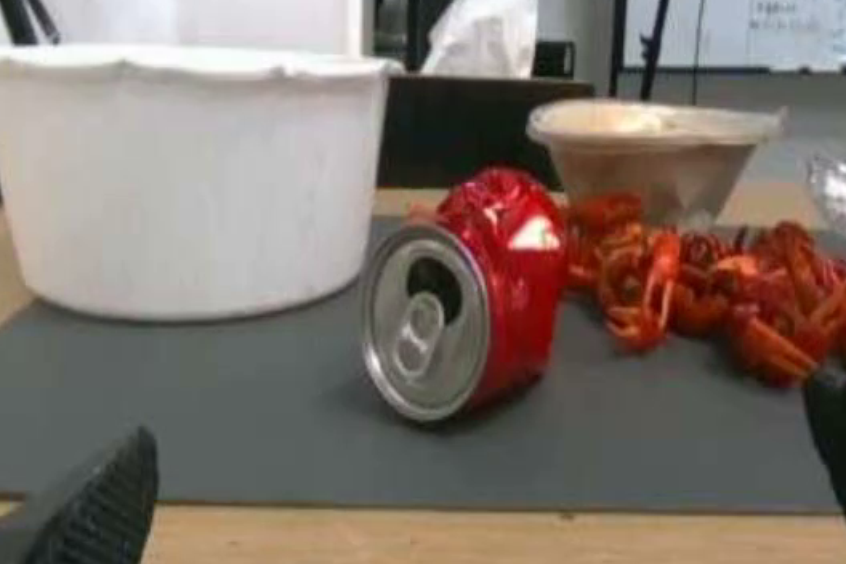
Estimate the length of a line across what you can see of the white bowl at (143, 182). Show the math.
Physical size ≈ 18.2 cm
Edge pixels: (0, 180), (373, 187)
Size in pixels = √((373 − 0)² + (187 − 180)²) = 373 px
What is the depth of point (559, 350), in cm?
35.6
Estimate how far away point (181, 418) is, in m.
0.280
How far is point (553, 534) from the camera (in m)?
0.227
